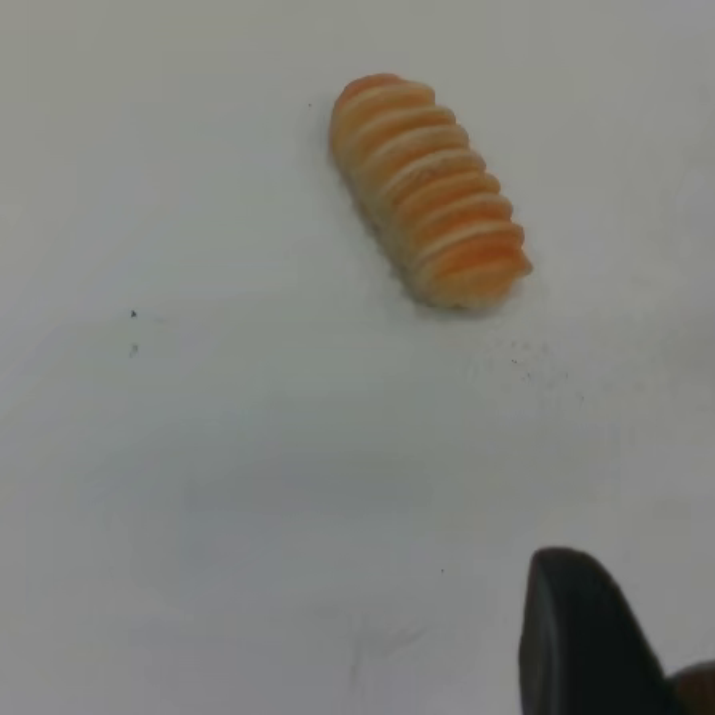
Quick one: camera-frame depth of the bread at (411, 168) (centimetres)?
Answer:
Depth: 46.4 centimetres.
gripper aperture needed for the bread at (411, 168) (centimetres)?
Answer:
roughly 5.9 centimetres
